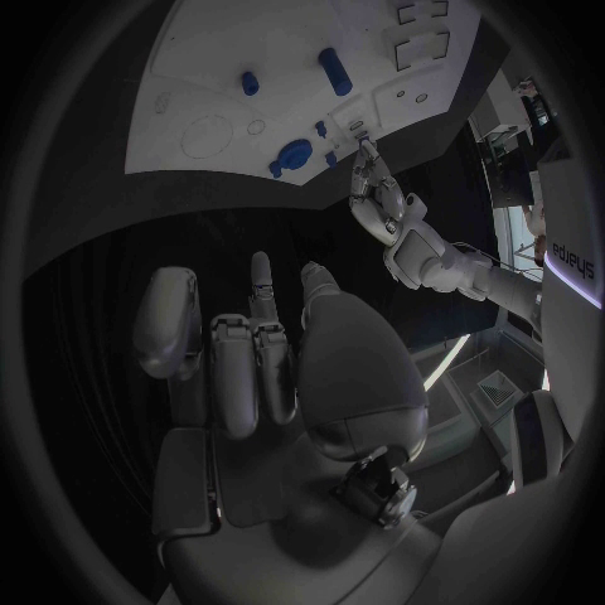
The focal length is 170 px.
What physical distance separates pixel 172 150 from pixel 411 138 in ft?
1.644

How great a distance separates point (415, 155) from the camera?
1.359 feet

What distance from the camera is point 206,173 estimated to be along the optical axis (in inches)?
7.94

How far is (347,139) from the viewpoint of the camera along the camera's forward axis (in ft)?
0.835

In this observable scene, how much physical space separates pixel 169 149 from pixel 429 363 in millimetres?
2613

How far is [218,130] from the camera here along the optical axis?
14.1 centimetres

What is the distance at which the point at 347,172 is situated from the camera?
0.433 meters

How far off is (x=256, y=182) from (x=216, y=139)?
160 millimetres

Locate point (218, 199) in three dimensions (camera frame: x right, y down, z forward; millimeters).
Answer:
(-165, -168, 298)

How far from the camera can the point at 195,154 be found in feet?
0.510

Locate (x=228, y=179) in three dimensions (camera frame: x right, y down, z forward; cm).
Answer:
(-12.4, -17.3, 25.1)

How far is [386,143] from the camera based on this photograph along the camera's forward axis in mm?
309

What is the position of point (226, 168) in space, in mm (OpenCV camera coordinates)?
(-114, -168, 217)

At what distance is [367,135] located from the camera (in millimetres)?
255

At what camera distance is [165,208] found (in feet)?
0.715

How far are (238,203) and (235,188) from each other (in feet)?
0.231
